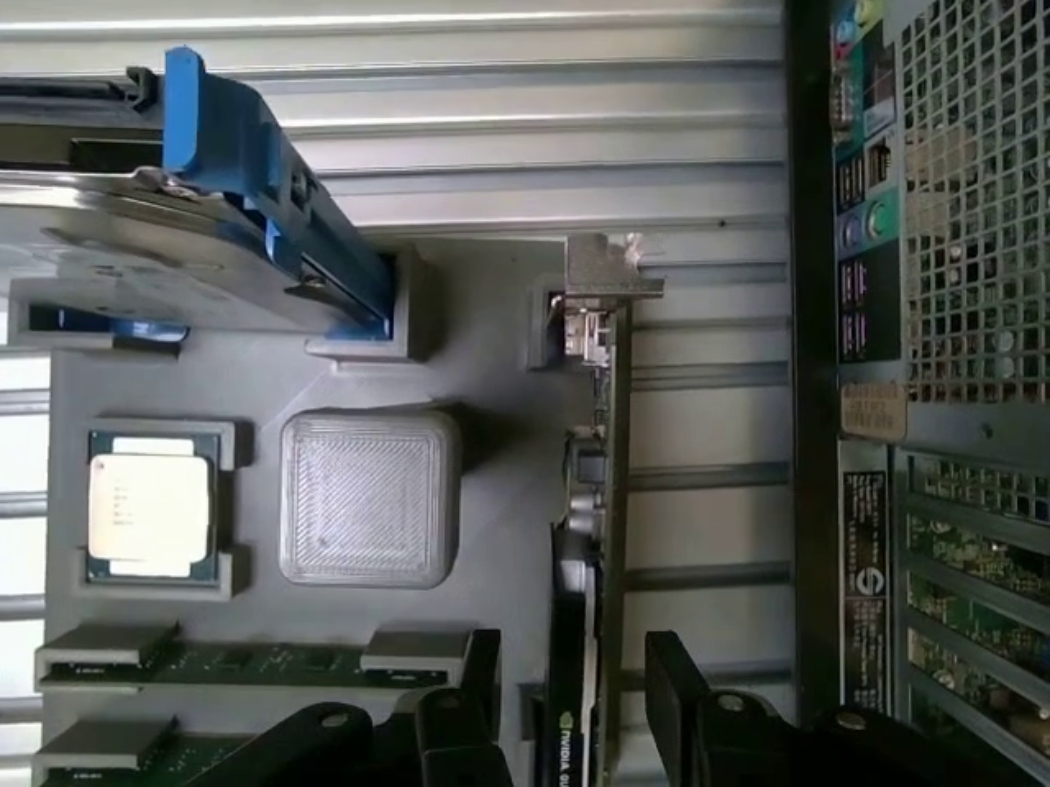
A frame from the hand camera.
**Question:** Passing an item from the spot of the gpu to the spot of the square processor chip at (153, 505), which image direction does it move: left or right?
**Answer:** left

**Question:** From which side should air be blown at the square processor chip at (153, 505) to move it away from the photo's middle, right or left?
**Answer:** right

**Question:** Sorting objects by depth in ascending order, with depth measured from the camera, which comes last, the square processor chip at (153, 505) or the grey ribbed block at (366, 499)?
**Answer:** the square processor chip

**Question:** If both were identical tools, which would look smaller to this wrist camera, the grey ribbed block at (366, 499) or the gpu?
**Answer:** the gpu

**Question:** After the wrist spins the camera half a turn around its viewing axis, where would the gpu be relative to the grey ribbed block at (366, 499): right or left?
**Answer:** left

